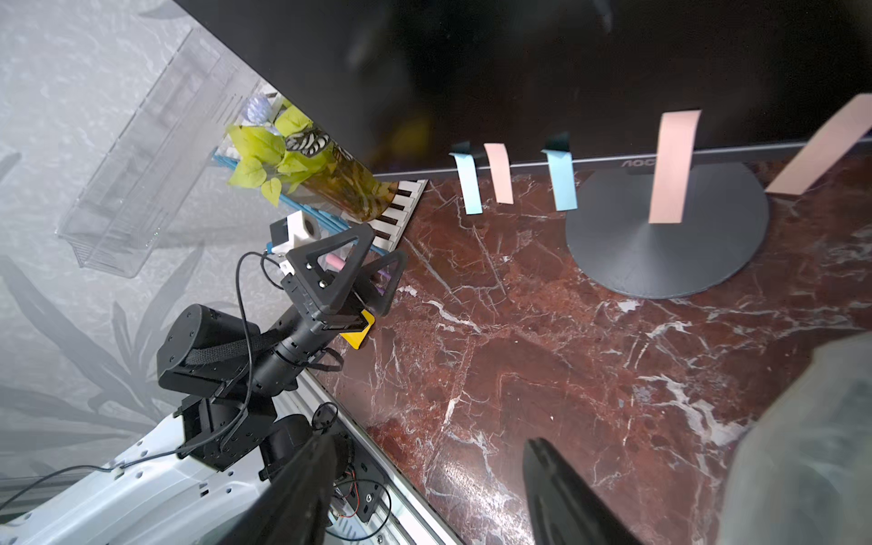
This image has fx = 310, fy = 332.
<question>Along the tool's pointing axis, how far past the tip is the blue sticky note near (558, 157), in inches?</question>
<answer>Looks like 8.8in.</answer>
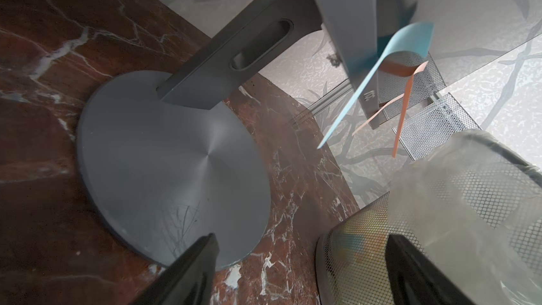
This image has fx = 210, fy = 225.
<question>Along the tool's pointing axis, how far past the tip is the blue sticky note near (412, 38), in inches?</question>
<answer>Looks like 1.7in.</answer>
